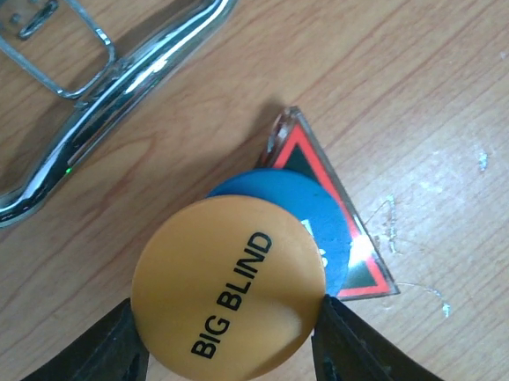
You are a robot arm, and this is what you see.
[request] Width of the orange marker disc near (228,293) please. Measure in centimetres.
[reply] 4.7 centimetres
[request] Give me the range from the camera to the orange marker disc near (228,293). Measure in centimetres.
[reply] 8.4 centimetres
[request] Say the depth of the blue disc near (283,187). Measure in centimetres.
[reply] 9.3 centimetres
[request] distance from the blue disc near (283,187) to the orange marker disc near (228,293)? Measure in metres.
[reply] 0.031 metres
